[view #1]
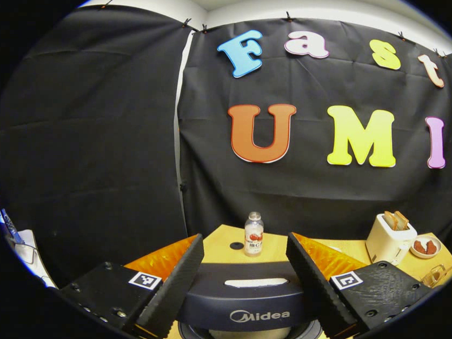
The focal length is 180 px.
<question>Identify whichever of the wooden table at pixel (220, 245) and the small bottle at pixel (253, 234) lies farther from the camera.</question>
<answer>The wooden table.</answer>
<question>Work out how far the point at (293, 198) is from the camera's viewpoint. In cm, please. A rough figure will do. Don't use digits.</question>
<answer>Sixty-nine centimetres.</answer>
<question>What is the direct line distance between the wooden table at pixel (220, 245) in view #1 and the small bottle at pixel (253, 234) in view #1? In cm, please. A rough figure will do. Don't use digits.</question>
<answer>Nineteen centimetres.</answer>
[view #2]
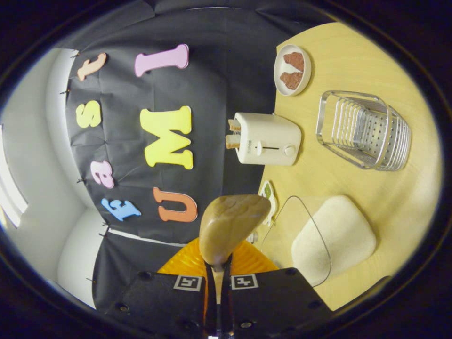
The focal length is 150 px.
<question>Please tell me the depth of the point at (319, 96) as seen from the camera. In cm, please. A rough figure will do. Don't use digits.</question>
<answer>Twenty-eight centimetres.</answer>
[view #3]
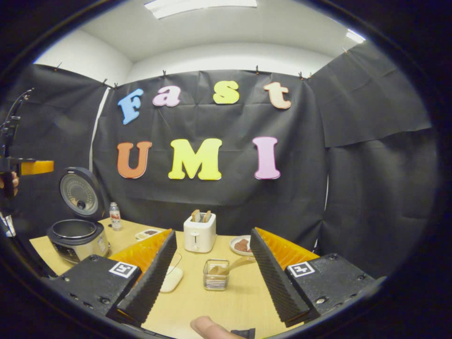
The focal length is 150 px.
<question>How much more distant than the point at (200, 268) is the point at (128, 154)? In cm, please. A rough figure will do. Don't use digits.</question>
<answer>Fifty centimetres.</answer>
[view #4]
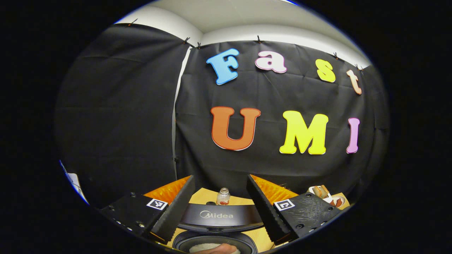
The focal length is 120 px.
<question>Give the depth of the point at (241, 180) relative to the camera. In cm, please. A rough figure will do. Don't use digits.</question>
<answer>Sixty-four centimetres.</answer>
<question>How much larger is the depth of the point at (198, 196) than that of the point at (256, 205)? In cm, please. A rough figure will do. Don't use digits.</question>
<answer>Forty-eight centimetres.</answer>
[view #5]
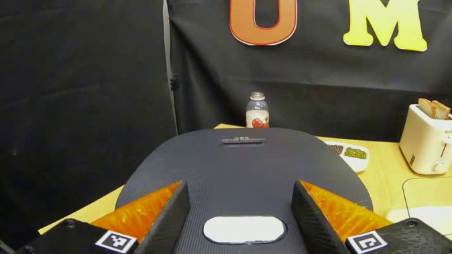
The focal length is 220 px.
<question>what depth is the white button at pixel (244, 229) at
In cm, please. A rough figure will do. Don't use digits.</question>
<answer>Thirteen centimetres.</answer>
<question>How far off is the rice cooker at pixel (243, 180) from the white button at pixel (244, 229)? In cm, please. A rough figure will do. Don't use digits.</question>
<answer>Six centimetres.</answer>
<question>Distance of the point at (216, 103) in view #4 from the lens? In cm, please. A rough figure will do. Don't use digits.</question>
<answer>Seventy-one centimetres.</answer>
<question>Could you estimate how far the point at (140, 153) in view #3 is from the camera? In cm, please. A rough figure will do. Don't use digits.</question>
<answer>Ninety-six centimetres.</answer>
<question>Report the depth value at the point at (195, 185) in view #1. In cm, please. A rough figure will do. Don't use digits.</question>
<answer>Eighty-nine centimetres.</answer>
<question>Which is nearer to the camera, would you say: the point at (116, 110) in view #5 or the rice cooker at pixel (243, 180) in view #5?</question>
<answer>The rice cooker at pixel (243, 180) in view #5.</answer>
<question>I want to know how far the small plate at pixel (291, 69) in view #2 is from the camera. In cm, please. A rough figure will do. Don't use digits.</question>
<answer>Thirty-six centimetres.</answer>
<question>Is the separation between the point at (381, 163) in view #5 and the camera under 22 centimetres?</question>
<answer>No.</answer>
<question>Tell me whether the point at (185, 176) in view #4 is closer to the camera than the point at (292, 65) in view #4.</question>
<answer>No.</answer>
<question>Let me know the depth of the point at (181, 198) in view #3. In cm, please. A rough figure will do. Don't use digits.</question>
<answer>Ninety-three centimetres.</answer>
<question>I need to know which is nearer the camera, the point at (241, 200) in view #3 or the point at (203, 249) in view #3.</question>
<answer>The point at (203, 249) in view #3.</answer>
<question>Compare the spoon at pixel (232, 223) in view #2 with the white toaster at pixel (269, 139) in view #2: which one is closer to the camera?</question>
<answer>The spoon.</answer>
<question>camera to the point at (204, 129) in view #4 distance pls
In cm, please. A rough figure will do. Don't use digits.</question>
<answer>Seventy-two centimetres.</answer>
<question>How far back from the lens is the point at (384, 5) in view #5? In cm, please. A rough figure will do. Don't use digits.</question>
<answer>Forty-eight centimetres.</answer>
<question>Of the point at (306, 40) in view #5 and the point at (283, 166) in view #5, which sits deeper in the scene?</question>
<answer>The point at (306, 40) in view #5.</answer>
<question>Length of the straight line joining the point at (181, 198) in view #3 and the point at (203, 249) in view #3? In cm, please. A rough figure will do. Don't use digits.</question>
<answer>Forty-five centimetres.</answer>
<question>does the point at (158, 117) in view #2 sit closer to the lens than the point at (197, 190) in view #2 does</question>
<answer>Yes.</answer>
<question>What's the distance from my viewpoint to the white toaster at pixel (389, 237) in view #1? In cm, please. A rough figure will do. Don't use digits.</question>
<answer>Twenty-nine centimetres.</answer>
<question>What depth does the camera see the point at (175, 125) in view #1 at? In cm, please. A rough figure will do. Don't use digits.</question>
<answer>Eighty-six centimetres.</answer>
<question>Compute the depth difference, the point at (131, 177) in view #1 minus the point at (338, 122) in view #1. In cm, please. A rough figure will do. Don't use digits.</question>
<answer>Fifteen centimetres.</answer>
